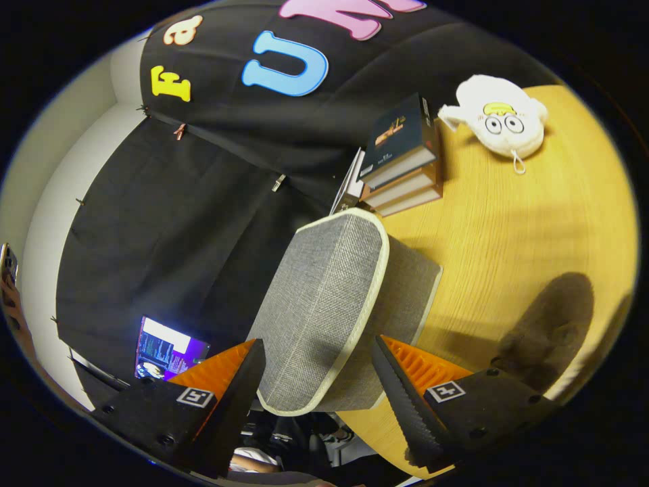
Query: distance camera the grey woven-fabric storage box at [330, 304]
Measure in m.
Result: 0.19 m, roughly.
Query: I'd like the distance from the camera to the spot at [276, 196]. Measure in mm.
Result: About 1108 mm.
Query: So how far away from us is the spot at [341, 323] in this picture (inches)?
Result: The camera is 7 in from the spot at [341, 323].
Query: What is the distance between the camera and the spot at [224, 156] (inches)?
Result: I'd estimate 42 in.
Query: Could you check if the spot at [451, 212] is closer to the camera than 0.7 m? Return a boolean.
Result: true
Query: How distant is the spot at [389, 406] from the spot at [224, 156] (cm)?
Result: 134 cm or so.
